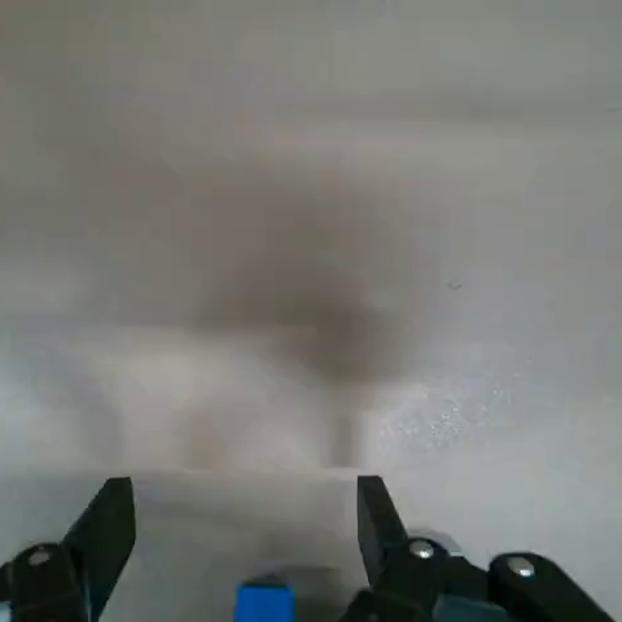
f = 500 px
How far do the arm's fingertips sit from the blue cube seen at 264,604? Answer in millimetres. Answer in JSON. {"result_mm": 44}
